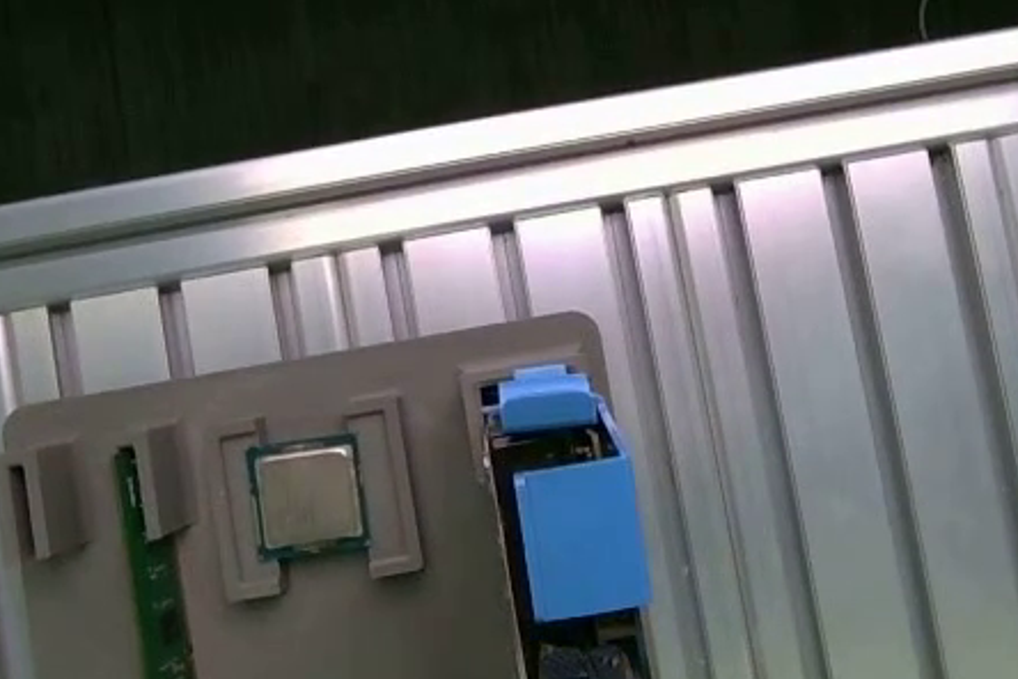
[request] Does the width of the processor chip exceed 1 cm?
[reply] yes
